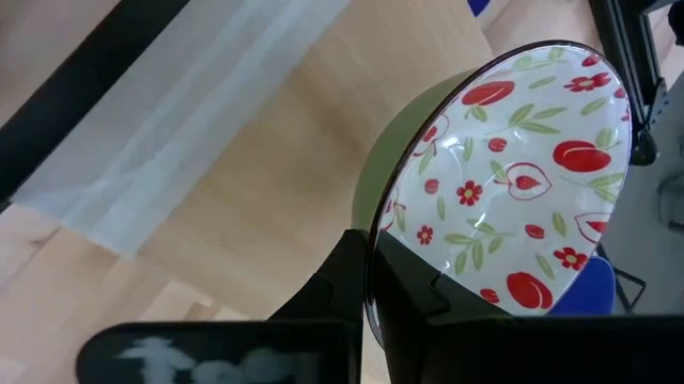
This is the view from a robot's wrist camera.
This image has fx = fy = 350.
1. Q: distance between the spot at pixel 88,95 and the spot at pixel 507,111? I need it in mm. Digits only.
149
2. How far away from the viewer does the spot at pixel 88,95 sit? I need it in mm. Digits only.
107
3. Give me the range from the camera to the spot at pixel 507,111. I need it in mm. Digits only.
140
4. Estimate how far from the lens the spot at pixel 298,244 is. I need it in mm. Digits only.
177
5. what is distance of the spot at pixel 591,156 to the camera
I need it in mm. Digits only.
149
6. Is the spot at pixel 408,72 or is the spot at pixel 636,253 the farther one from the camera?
spot at pixel 636,253
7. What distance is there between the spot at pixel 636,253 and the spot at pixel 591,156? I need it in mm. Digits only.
4057
